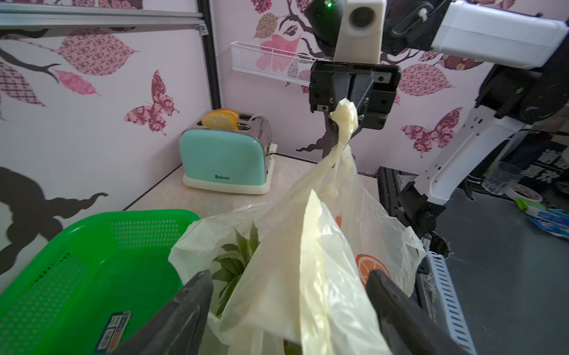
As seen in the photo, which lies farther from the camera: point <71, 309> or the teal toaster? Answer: teal toaster
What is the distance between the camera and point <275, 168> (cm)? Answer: 75.4
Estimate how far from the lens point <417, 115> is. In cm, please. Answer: 67.5
